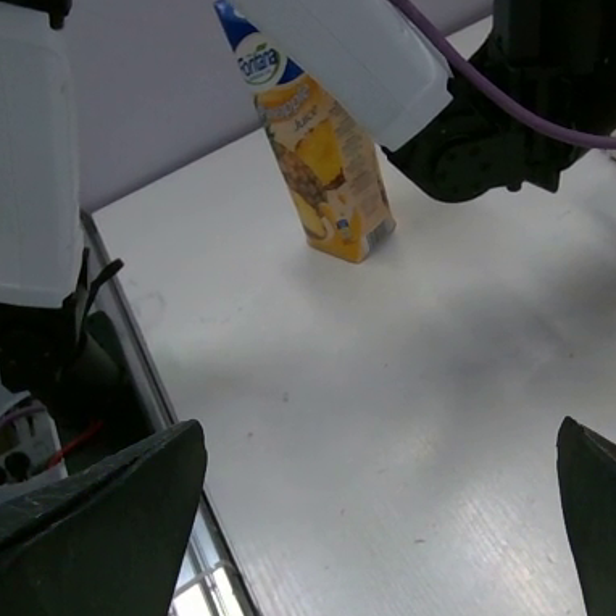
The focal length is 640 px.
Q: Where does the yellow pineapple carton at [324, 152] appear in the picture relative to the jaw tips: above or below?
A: above
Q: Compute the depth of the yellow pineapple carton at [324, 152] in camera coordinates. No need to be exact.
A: 50 cm
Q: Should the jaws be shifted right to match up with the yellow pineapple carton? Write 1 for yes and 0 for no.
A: 0
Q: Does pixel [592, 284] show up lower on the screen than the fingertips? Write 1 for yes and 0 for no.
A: 0
